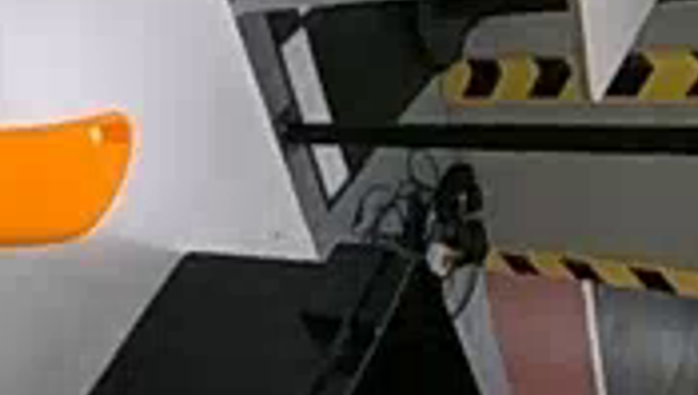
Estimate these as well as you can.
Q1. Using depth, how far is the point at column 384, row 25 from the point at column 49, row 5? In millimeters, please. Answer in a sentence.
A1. Measured in 3D, the distance from the point at column 384, row 25 to the point at column 49, row 5 is 1934 mm.

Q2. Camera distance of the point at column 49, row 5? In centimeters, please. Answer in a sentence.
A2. The range from the camera to the point at column 49, row 5 is 40.1 cm.

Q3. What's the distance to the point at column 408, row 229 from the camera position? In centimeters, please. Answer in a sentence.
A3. The point at column 408, row 229 sits 244.4 cm from the camera.

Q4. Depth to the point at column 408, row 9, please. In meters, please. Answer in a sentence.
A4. The distance from the camera to the point at column 408, row 9 is 2.392 m.

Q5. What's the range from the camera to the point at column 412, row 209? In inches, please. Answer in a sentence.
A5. The point at column 412, row 209 is at a depth of 98.0 in.

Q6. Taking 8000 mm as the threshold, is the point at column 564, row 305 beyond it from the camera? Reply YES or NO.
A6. NO.

